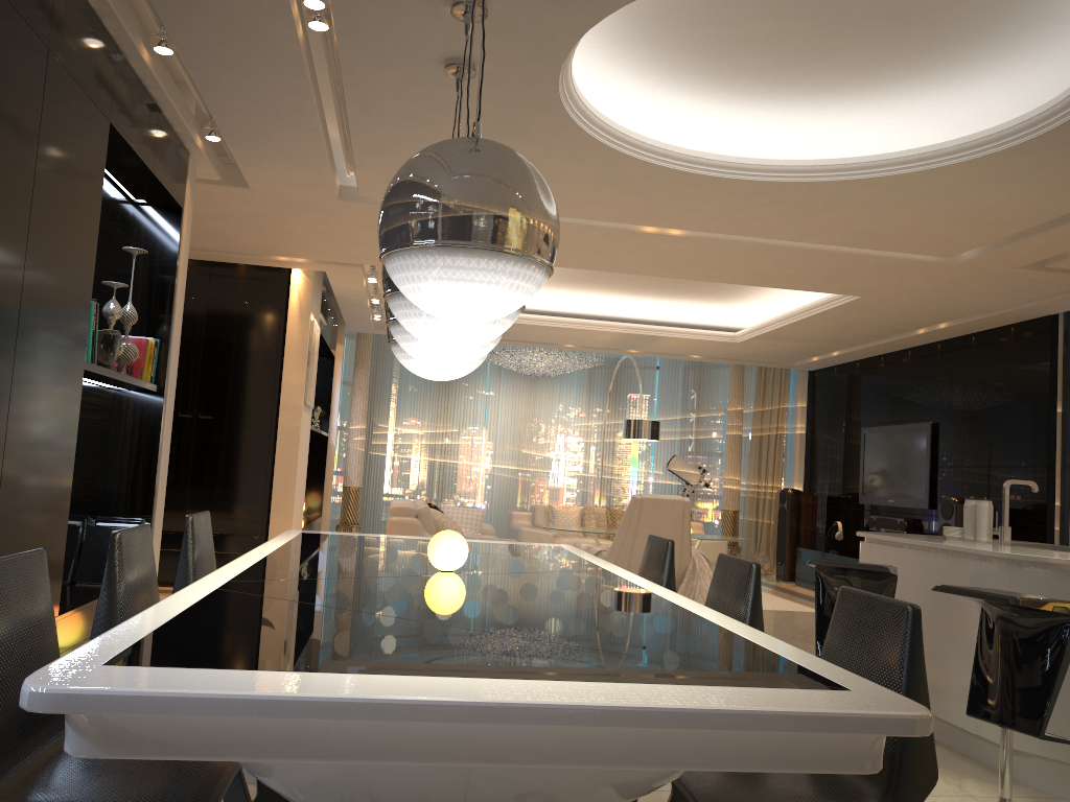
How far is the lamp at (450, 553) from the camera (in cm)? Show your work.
Edges: (448, 529), (448, 571)
Actual size ≈ 13.1 cm
Apparent size = 571 - 529 = 42 px
Focal length ≈ 930 px
Depth = focal length · actual size / apparent size = 930 · 13.1 / 42 = 290.1 cm
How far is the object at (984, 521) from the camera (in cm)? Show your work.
Edges: (985, 499), (983, 541)
Actual size ≈ 20.4 cm
Apparent size = √((985 - 983)² + (541 - 499)²) = 42 px
Depth = focal length · actual size / apparent size = 930 · 20.4 / 42 = 451.7 cm
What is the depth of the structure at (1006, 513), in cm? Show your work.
Edges: (1013, 479), (1009, 543)
Actual size ≈ 30.7 cm
Apparent size = √((1013 - 1009)² + (543 - 479)²) = 64 px
Depth = focal length · actual size / apparent size = 930 · 30.7 / 64 = 446.1 cm
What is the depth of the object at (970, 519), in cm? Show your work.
Edges: (970, 498), (968, 540)
Actual size ≈ 20.7 cm
Apparent size = √((970 - 968)² + (540 - 498)²) = 42 px
Depth = focal length · actual size / apparent size = 930 · 20.7 / 42 = 458.4 cm
